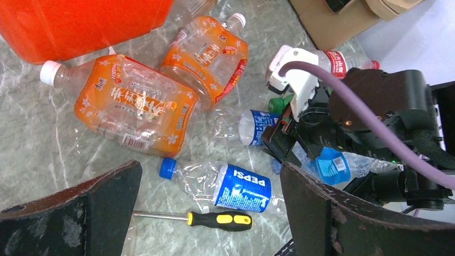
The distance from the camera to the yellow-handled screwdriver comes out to 14.3 inches.
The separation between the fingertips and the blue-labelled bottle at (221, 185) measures 8.7 inches.
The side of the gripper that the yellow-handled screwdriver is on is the right.
